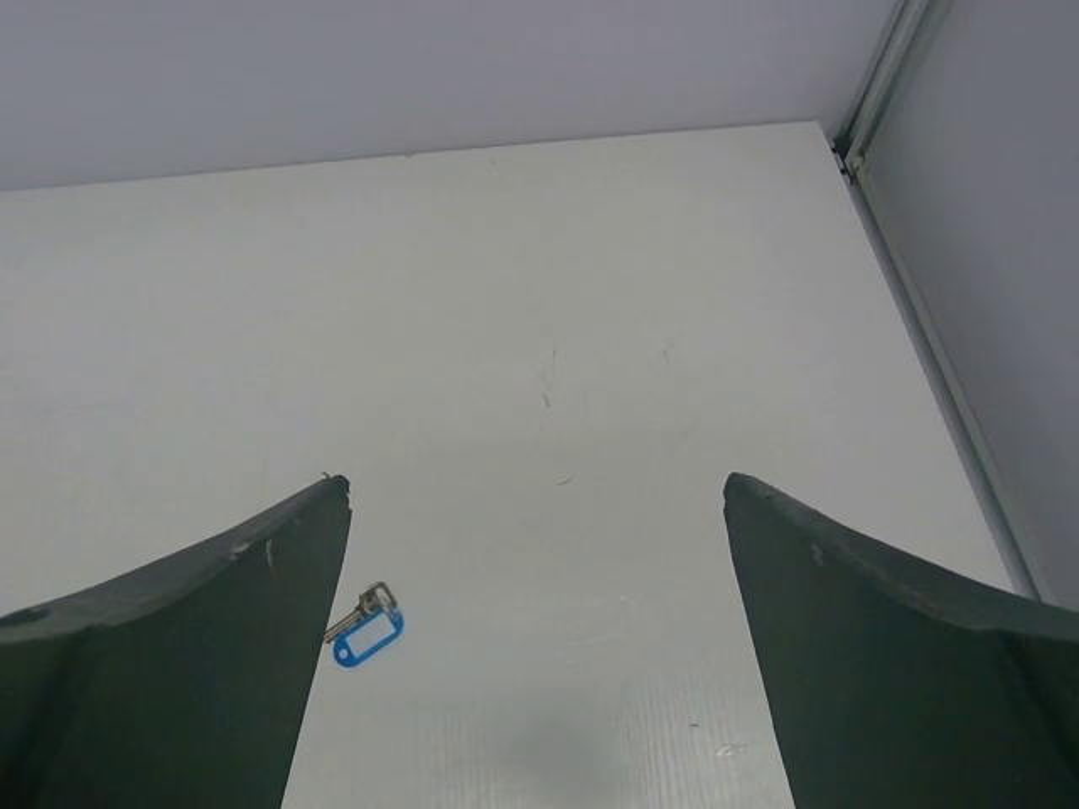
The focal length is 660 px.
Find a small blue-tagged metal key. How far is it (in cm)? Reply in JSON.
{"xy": [376, 599], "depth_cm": 43.4}
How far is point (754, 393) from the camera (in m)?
0.50
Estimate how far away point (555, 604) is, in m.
0.43
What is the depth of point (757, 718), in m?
0.39
